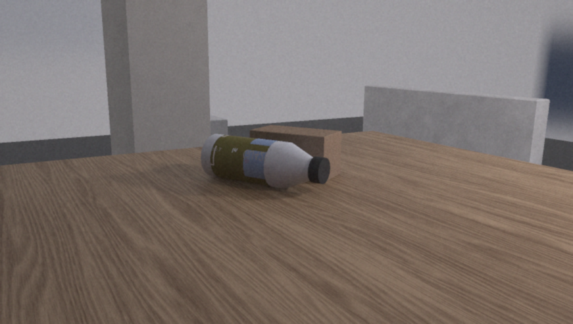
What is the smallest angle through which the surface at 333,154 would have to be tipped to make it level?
about 90°
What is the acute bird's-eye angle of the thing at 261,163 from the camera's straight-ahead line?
about 59°
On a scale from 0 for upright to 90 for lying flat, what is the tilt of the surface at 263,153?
about 36°
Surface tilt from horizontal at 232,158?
about 77°
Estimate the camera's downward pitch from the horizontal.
about 13°
